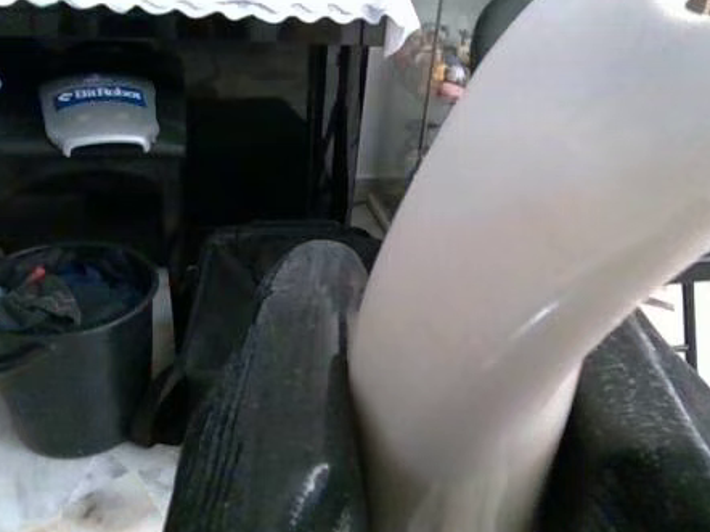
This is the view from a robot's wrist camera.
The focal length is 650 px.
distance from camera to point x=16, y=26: 96.9 cm
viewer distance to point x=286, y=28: 106.2 cm
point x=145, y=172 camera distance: 103.4 cm
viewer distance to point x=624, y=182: 7.0 cm
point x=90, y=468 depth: 101.7 cm
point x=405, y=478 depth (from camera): 6.4 cm
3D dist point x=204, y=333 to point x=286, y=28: 51.2 cm
